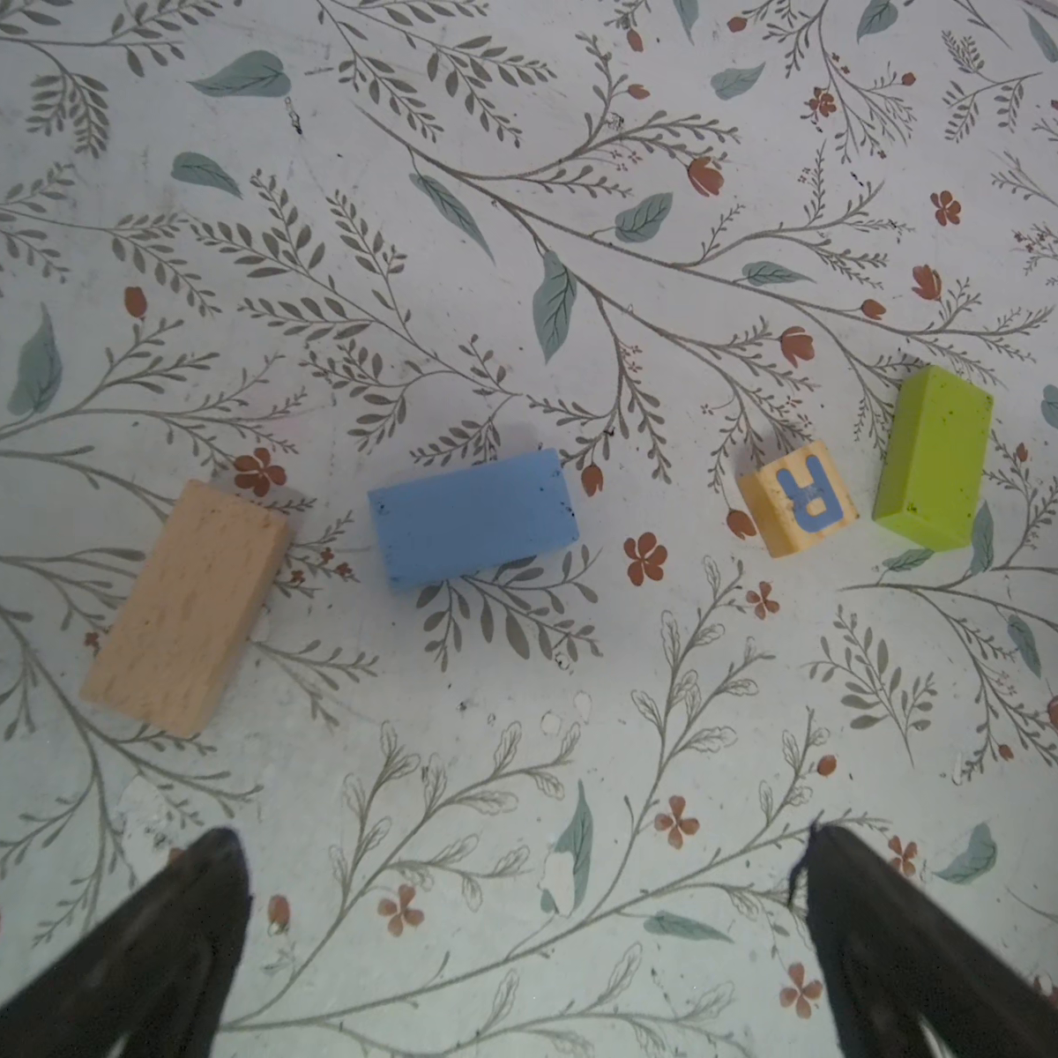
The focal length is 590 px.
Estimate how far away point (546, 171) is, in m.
0.227
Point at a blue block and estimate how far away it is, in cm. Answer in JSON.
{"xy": [468, 519], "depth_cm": 18.1}
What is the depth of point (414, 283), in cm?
20.7
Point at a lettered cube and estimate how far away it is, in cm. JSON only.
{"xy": [797, 497], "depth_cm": 20.5}
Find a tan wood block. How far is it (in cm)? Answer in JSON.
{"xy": [162, 666], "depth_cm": 15.7}
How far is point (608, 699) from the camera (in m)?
0.193
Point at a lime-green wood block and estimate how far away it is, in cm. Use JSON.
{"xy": [944, 416], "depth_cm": 22.5}
